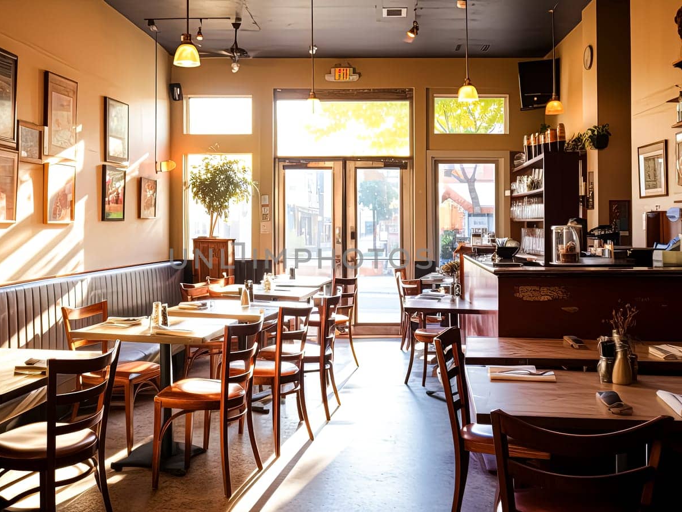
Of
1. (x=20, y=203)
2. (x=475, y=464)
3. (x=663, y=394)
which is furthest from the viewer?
(x=20, y=203)

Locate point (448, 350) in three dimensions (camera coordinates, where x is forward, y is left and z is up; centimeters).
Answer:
(388, -69, -61)

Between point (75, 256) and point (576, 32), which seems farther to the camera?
point (576, 32)

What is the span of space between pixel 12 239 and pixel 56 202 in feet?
2.50

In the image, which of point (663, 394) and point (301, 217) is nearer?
point (663, 394)

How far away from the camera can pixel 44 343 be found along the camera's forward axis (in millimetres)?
5024

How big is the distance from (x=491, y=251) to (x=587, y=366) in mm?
4118

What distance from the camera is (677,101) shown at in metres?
4.99

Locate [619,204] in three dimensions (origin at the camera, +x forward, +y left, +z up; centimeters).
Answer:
(728, -330, 62)

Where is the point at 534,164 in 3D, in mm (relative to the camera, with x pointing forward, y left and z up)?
(6254, -1988, 942)

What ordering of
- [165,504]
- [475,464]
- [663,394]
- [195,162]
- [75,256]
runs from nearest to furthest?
1. [663,394]
2. [165,504]
3. [475,464]
4. [75,256]
5. [195,162]

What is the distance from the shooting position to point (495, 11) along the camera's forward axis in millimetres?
7361

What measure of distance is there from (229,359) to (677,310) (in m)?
2.84

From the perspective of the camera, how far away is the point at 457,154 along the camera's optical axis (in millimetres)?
9477

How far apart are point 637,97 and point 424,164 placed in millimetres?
3726

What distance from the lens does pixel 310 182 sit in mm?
9481

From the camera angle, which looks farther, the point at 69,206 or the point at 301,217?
the point at 301,217

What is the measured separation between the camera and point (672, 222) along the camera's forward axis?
18.0 feet

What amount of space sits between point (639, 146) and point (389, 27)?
3.51 meters

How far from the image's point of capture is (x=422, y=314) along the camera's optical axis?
670cm

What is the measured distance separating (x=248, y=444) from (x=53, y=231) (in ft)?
9.80

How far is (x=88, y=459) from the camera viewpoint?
2.97 meters

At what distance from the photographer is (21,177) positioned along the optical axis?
508 centimetres
